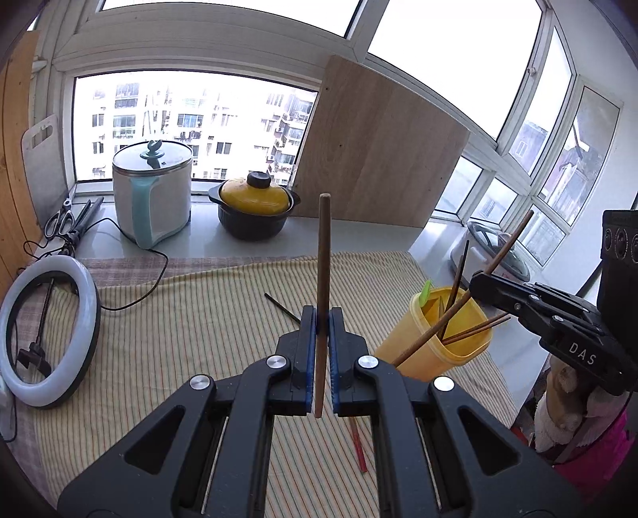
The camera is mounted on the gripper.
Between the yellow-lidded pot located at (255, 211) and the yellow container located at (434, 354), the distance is thirty-eight centimetres.
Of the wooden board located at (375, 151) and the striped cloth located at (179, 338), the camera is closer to the striped cloth.
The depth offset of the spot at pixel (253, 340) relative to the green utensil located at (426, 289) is four centimetres.
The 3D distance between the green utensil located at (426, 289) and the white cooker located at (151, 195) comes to forty-three centimetres.
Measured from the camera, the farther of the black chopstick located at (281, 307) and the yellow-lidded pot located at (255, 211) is the yellow-lidded pot.
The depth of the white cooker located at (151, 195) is thirty-two centimetres.
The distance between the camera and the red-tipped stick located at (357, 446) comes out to twenty-four centimetres.
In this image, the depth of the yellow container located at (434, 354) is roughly twenty-five centimetres.
